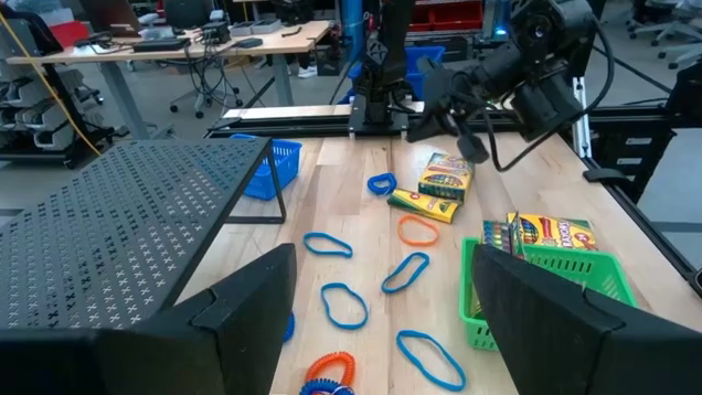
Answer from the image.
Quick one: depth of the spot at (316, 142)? About 75.0 cm.
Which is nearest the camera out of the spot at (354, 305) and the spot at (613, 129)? The spot at (354, 305).
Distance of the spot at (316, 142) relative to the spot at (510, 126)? About 40.0 cm.
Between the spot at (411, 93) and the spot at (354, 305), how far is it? About 55.4 cm.
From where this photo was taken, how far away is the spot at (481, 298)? About 9.9 cm.
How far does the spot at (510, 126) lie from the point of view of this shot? About 72.3 cm.
